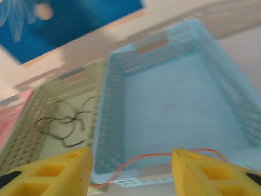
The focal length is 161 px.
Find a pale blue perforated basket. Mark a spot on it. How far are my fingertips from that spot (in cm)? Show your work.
Where the fingertips would meet: at (132, 155), depth ≈ 9.4 cm
Pale blue perforated basket: at (183, 110), depth ≈ 29.3 cm
Forward = object depth - fingertip depth = 29.3 - 9.4 = 19.9 cm
Right of the fingertips ≈ 9.8 cm
Down from the fingertips ≈ -1.1 cm
Total distance = sqrt(forward^2 + right^2 + down^2) = sqrt(19.9^2 + 9.8^2 + (-1.1)^2) = 22.2 cm
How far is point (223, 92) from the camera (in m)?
0.28
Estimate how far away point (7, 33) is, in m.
0.42
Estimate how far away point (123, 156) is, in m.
0.28
